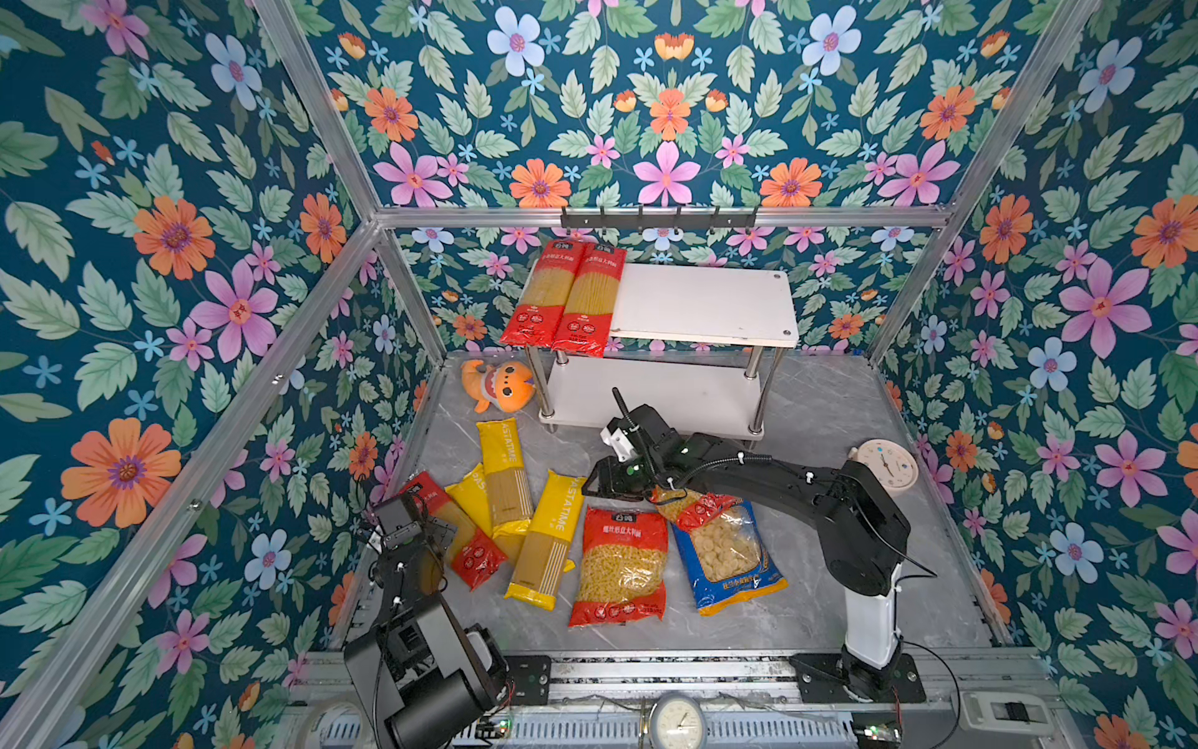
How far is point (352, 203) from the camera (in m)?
0.910
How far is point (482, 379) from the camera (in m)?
1.091
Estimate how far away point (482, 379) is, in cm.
109.2
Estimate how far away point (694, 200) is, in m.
0.942
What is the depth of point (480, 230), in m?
0.985
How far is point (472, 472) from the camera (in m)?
0.991
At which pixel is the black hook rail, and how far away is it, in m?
(601, 220), 0.939 m
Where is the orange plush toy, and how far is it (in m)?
(510, 386), 1.052 m
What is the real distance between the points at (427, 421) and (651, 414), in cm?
68.0
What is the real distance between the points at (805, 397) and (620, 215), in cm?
62.6
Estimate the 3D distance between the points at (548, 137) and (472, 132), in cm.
13.7
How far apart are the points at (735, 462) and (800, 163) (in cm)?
62.6
